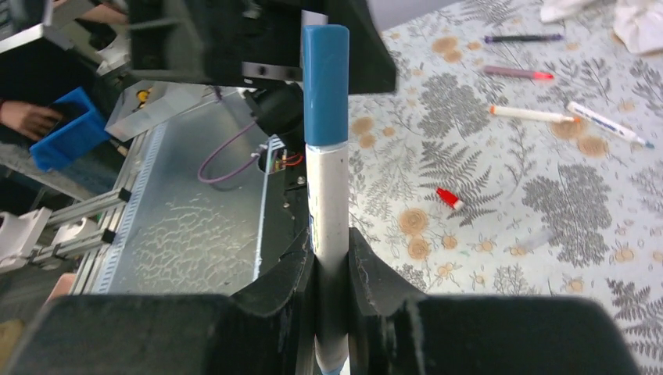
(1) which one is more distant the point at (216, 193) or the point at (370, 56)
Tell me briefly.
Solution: The point at (216, 193) is deeper.
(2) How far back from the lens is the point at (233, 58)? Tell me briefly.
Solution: It's roughly 19.8 cm from the lens.
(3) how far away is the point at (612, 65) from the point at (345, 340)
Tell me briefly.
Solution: About 56.2 cm apart.
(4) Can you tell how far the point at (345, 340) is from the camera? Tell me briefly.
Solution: The depth is 11.3 cm.
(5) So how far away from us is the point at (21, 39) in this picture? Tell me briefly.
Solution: Close to 57.6 cm.
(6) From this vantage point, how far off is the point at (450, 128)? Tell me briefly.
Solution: 51.6 cm from the camera.
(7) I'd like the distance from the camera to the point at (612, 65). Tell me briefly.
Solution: Approximately 46.1 cm.
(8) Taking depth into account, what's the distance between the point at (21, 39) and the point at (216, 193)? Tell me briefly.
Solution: Straight line: 41.4 cm.
